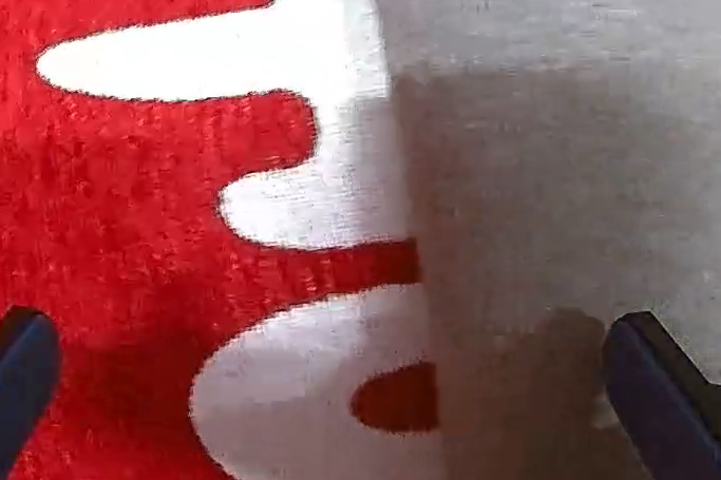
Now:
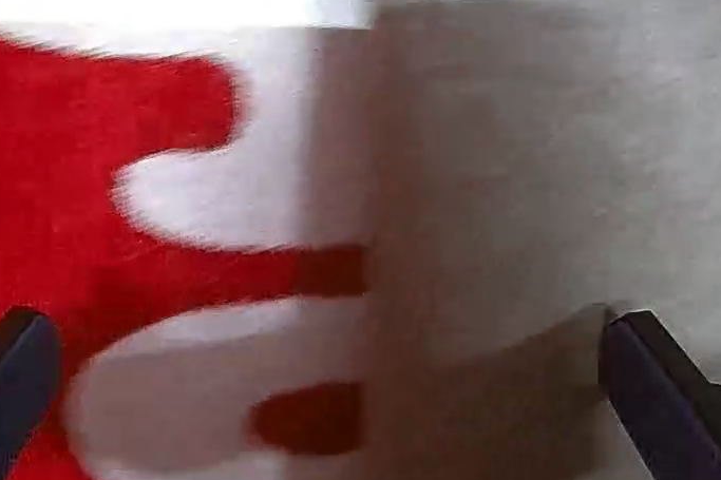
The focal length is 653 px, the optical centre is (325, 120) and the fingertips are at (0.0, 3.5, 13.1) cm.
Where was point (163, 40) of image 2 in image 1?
[236, 82]
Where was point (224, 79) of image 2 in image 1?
[293, 107]
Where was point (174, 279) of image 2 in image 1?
[273, 282]
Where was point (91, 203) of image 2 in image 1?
[194, 225]
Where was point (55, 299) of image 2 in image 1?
[170, 311]
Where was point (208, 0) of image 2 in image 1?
[270, 43]
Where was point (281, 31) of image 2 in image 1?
[333, 58]
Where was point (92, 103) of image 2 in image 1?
[184, 141]
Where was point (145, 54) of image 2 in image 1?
[223, 95]
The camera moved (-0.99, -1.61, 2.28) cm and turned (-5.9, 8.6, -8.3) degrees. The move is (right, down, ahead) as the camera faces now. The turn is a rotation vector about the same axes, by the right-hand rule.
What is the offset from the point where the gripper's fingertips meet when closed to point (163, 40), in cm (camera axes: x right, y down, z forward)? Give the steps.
In image 1: (236, 82)
Lens distortion: small
Without the rotation = (236, 82) rotated by (5.9, -8.6, 8.3) degrees = (144, -9)
Shift in y = -9 − 40 = -49 px
Pixels from centre = -9 − 120 = -129 px
Depth = (focal length × move down − pixels from centre × move ahead) / shift = (653 × (-1.61) − (-129) × 2.28) / (-49) = (-1051.33 − (-294.12)) / (-49) = -757.21 / (-49) = 15.5 cm
Right of the camera = (x − centre x) × depth / focal length = (163 − 325) × 15.5 / 653 = -3.8 cm
Down from the camera = (y − centre y) × depth / focal length = (40 − 120) × 15.5 / 653 = -1.9 cm
Offset = (right, down, depth) − fingertips = (-3.8, -1.9, 15.5) − (0.0, 3.5, 13.1) = (-3.8, -5.4, 2.4) cm
Between the fingers? no
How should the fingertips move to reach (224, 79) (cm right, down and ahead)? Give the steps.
In image 1: (293, 107)
Lens distortion: small
Without the rotation = (293, 107) rotated by (5.9, -8.6, 8.3) degrees = (200, 27)
Shift in y = 27 − 79 = -52 px
Pixels from centre = 27 − 120 = -93 px
Depth = (focal length × move down − pixels from centre × move ahead) / shift = (653 × (-1.61) − (-93) × 2.28) / (-52) = (-1051.33 − (-212.04)) / (-52) = -839.29 / (-52) = 16.1 cm
Right of the camera = (x − centre x) × depth / focal length = (224 − 325) × 16.1 / 653 = -2.5 cm
Down from the camera = (y − centre y) × depth / focal length = (79 − 120) × 16.1 / 653 = -1.0 cm
Offset = (right, down, depth) − fingertips = (-2.5, -1.0, 16.1) − (0.0, 3.5, 13.1) = (-2.5, -4.5, 3.0) cm
Between the fingers? no
